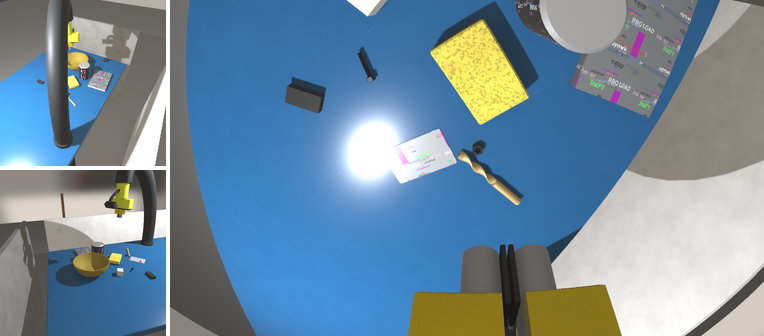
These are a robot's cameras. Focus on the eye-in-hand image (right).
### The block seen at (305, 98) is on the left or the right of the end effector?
left

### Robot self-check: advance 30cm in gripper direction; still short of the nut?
no

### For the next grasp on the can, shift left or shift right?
right

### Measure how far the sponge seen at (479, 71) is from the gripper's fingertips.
about 23.8cm

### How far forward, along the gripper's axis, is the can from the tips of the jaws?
about 15.7cm

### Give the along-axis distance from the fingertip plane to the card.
about 25.9cm

